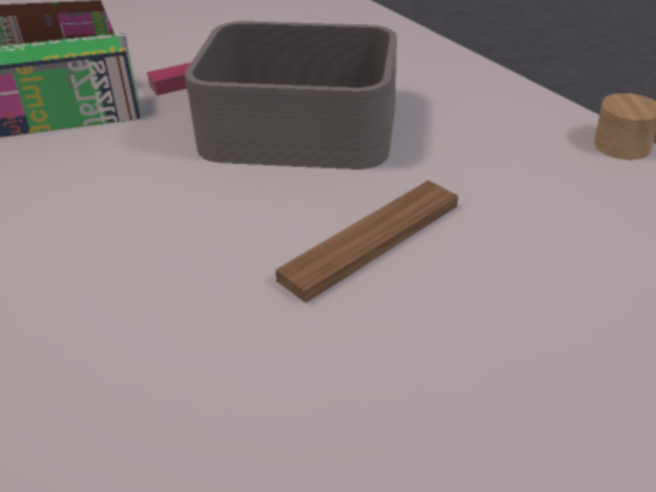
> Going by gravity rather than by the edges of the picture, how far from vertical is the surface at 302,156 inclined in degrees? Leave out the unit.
0
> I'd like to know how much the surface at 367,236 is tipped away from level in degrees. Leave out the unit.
0
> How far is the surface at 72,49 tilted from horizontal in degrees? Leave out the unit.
2
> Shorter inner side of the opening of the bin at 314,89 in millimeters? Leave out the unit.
86
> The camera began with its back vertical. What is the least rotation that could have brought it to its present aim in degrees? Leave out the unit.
38
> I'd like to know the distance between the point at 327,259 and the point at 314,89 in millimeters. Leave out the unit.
103
